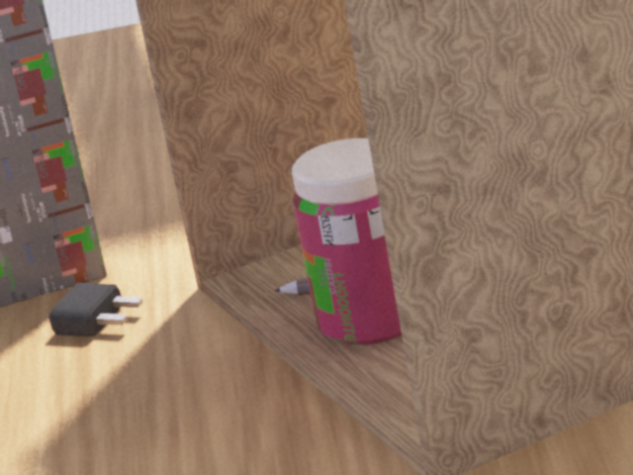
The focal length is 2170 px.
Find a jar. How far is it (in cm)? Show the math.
Pixel: (345, 243)
Opposite edges: (326, 143), (360, 344)
Apparent size = sqrt((360 - 326)^2 + (344 - 143)^2) = 204 px
True size ≈ 11.7 cm
Distance from the camera = focal length * true size / apparent size = 2170 * 11.7 / 204 = 124.5 cm
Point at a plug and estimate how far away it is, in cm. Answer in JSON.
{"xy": [90, 309], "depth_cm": 132.4}
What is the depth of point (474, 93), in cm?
104.8
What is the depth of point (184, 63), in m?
1.303
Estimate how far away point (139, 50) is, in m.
1.782
